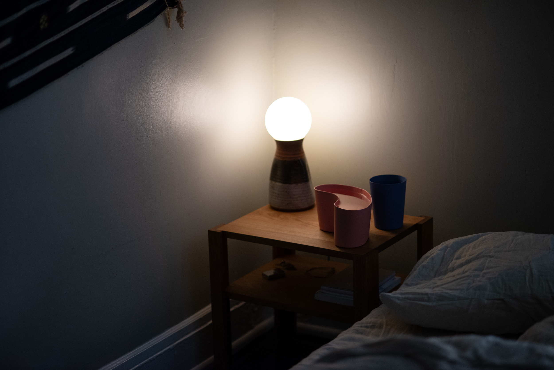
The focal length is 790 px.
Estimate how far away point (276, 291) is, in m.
1.692
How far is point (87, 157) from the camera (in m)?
1.519
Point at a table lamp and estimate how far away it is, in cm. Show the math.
Location: (289, 155)
Edges: (286, 96), (292, 210)
Size in the image = √((292 − 286)² + (210 − 96)²) = 114 px
Actual size ≈ 25.5 cm
Distance = focal length × actual size ÷ size in the image = 790 × 25.5 ÷ 114 = 176.7 cm
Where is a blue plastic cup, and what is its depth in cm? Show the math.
Location: (388, 200)
Edges: (388, 174), (389, 229)
Size in the image = √((389 − 388)² + (229 − 174)²) = 55 px
Actual size ≈ 11.3 cm
Distance = focal length × actual size ÷ size in the image = 790 × 11.3 ÷ 55 = 162.3 cm
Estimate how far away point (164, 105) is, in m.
1.651
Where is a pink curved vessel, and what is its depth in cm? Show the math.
Location: (344, 213)
Edges: (327, 184), (362, 245)
Size in the image = √((362 − 327)² + (245 − 184)²) = 70 px
Actual size ≈ 14.4 cm
Distance = focal length × actual size ÷ size in the image = 790 × 14.4 ÷ 70 = 162.5 cm
